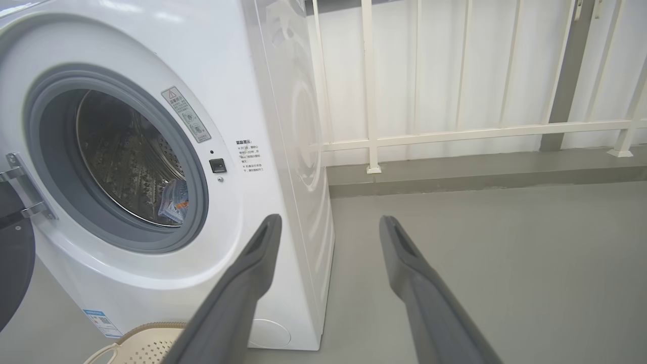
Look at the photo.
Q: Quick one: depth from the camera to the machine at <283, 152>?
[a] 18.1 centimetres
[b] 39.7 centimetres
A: [b] 39.7 centimetres
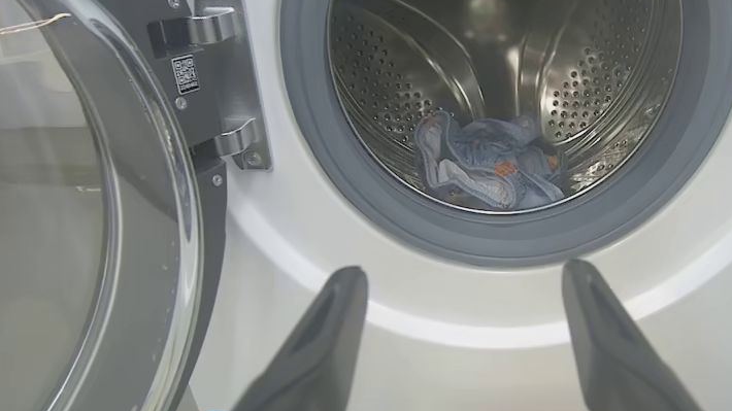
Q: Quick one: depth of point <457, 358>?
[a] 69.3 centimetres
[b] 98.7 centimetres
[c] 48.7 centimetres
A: [c] 48.7 centimetres
